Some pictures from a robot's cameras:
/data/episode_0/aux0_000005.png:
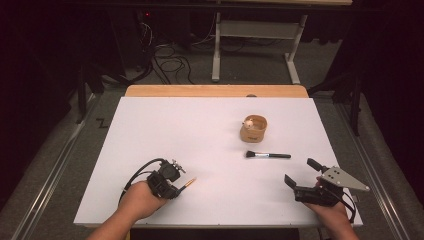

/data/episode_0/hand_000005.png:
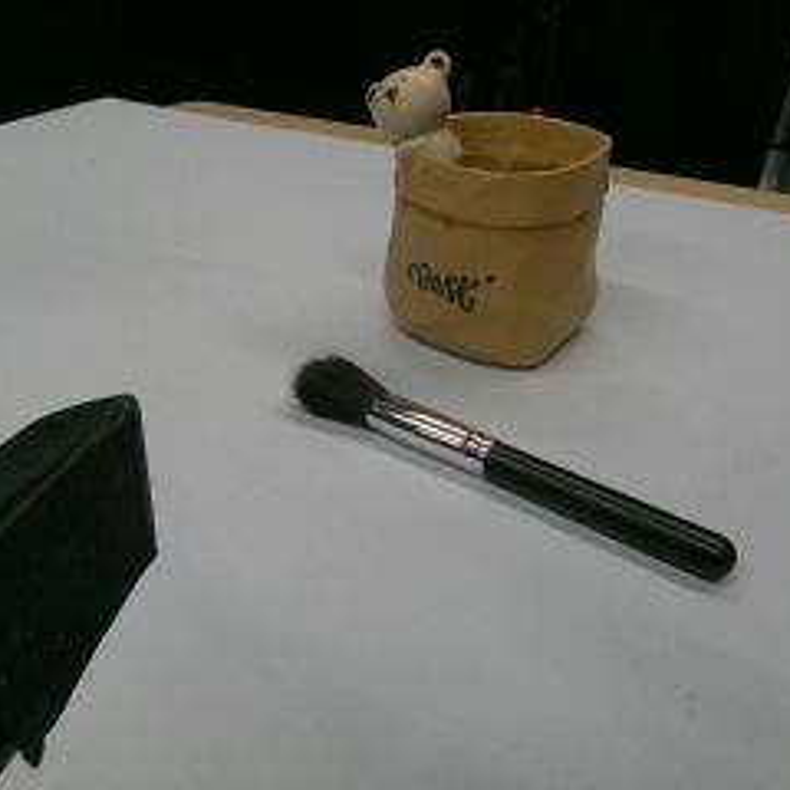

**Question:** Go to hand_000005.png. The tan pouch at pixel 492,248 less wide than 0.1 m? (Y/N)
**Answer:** Y.

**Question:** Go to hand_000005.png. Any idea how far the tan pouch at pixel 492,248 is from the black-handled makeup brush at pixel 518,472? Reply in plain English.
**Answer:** 0.081 m or so.

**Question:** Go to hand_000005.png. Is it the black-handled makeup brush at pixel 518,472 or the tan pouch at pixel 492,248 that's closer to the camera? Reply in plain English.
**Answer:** Looks like the black-handled makeup brush.

